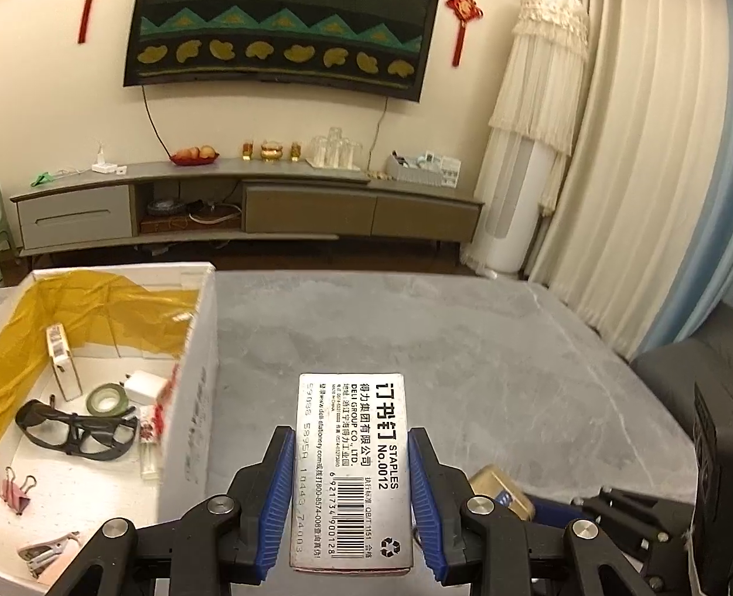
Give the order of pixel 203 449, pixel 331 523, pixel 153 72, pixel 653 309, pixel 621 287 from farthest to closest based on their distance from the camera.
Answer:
pixel 621 287, pixel 653 309, pixel 153 72, pixel 203 449, pixel 331 523

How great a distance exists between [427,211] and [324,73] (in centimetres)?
83.0

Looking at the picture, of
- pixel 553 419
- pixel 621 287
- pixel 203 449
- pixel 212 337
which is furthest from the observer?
pixel 621 287

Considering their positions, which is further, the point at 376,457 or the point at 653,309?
the point at 653,309

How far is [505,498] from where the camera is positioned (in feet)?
0.55

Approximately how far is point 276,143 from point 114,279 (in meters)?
1.54

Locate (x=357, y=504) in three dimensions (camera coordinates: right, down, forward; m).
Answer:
(-0.002, 0.062, 0.095)

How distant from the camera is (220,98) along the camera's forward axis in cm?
142.2

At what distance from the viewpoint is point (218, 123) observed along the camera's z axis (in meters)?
1.49

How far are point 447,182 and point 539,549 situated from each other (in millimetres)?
2049

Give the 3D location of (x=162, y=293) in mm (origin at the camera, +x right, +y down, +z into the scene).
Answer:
(-207, -10, 324)

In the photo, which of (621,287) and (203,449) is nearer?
(203,449)

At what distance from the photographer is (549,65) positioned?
135.2 centimetres

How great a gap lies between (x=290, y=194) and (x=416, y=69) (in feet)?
3.03

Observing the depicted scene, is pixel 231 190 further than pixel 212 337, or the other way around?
pixel 231 190

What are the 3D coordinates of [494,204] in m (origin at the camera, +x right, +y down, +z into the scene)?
(0.684, -0.514, 1.805)

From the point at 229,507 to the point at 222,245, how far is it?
69.19 inches

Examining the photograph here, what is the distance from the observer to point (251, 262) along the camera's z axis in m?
1.60

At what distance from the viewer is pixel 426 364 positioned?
450 mm

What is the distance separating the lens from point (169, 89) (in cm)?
130.3

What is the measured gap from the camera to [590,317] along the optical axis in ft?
5.45

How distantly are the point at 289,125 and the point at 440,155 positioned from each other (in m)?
0.86

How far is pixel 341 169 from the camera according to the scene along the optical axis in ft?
5.37
